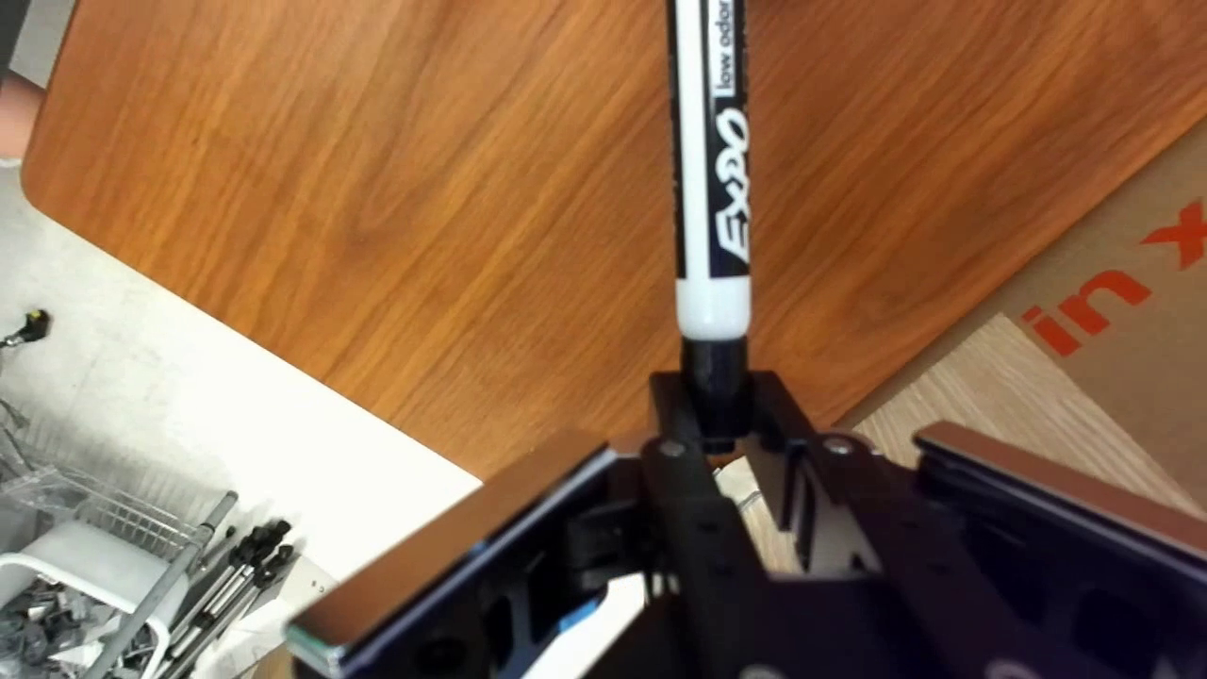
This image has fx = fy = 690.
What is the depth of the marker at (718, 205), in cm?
14.2
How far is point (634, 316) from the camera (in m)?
0.288
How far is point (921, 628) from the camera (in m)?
0.076
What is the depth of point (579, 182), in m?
0.262
